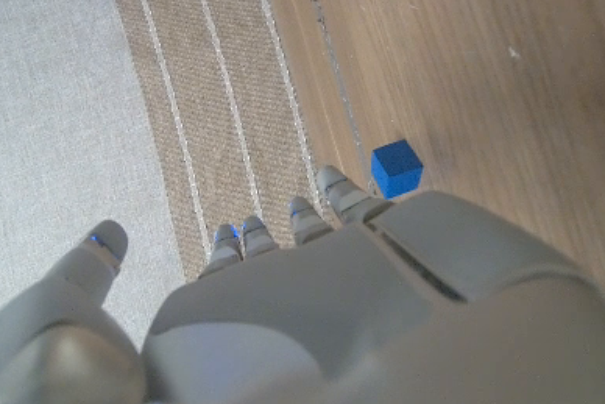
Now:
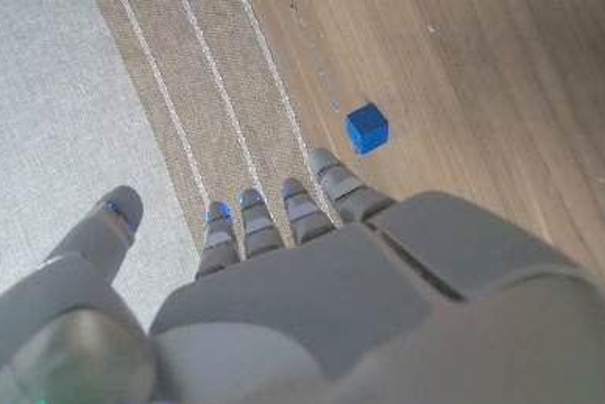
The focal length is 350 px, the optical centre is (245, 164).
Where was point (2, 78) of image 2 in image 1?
[5, 59]
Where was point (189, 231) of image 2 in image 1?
[178, 249]
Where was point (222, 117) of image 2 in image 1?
[228, 133]
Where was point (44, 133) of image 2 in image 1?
[40, 122]
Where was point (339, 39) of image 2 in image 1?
[372, 61]
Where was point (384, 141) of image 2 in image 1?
[415, 186]
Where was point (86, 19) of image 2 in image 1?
[101, 11]
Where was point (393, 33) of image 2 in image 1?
[451, 56]
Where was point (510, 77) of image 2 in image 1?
out of view
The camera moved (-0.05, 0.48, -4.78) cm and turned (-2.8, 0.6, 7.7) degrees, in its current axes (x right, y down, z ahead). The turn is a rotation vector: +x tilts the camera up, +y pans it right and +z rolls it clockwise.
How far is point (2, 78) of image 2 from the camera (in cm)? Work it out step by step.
Match in image 1: (5, 59)
Lens distortion: small, but non-square pixels can throw off triangulation
Depth by eye: about 70.3 cm
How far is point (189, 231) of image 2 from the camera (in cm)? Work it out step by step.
Match in image 1: (178, 249)
Lens distortion: small, but non-square pixels can throw off triangulation
Depth by eye: about 68.9 cm
